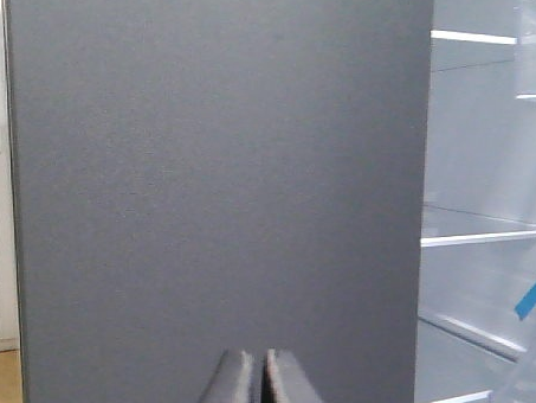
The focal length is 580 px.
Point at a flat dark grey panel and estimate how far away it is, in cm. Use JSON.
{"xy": [224, 168], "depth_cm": 57.2}
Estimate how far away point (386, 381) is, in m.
0.694
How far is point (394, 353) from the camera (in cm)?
69.0
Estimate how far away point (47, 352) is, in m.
0.516
